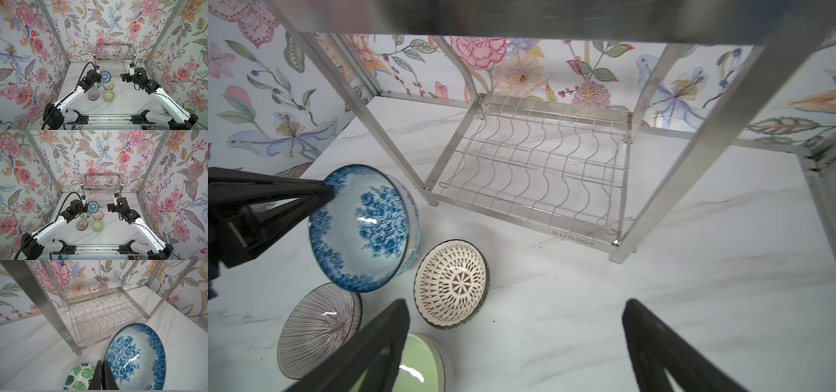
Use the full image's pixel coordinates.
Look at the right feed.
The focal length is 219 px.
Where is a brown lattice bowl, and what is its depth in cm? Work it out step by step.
Position in the image: (451, 283)
Endpoints: (414, 280), (487, 287)
Span in the image = sqrt((487 - 414)**2 + (287 - 280)**2) = 73 px
Real span ~ 11.5 cm
Depth = focal length * real span / span in the image = 219 * 11.5 / 73 = 34.5 cm
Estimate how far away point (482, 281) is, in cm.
35.5
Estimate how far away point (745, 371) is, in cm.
28.7
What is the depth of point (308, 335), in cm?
34.5
